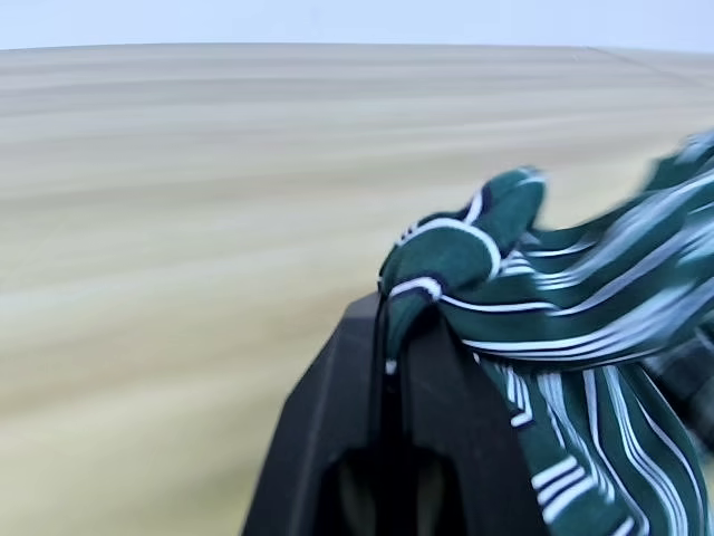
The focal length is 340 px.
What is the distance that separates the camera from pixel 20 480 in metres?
0.131

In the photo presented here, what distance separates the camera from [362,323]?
7.1 cm

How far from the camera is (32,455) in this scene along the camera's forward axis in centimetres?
13.8

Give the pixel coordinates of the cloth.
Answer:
[469, 240]

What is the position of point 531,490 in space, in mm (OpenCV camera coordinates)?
(25, 31, 51)

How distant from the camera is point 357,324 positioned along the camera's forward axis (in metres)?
0.071

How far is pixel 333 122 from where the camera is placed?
1.210 feet

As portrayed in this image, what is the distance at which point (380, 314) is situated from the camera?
0.238ft

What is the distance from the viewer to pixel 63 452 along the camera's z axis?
140 mm

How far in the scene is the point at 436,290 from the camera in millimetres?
74
